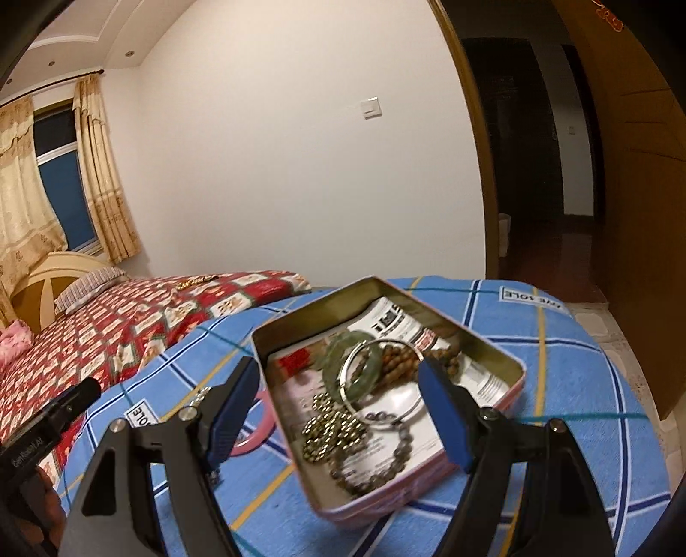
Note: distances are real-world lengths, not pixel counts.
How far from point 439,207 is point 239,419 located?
4.007 feet

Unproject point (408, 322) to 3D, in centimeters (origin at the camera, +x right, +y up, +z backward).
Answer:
(7.3, -3.0, -25.4)

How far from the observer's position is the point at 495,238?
3.423 ft

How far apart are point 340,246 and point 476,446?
1387mm

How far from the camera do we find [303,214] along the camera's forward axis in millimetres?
1405

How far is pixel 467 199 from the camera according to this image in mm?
1023

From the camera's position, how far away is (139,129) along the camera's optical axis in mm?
1540

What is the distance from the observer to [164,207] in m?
1.86

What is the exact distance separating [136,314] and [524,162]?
2990 mm

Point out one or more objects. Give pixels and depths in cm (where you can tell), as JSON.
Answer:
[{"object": "silver ring bangle", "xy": [349, 376]}, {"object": "dark doorway", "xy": [537, 149], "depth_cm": 168.9}, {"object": "gold bead chain", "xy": [334, 433]}, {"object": "blue plaid cloth", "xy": [578, 385]}, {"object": "green bangle", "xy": [344, 349]}, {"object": "dark bead bracelet", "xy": [385, 453]}]

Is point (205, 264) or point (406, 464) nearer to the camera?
point (406, 464)

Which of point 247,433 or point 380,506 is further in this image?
point 247,433

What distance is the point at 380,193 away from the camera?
1.18 metres

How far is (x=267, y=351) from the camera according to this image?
265 millimetres

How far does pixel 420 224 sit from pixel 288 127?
848mm

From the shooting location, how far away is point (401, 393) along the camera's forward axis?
0.637 feet

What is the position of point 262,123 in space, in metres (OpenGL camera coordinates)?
(-0.403, 0.944, -1.207)
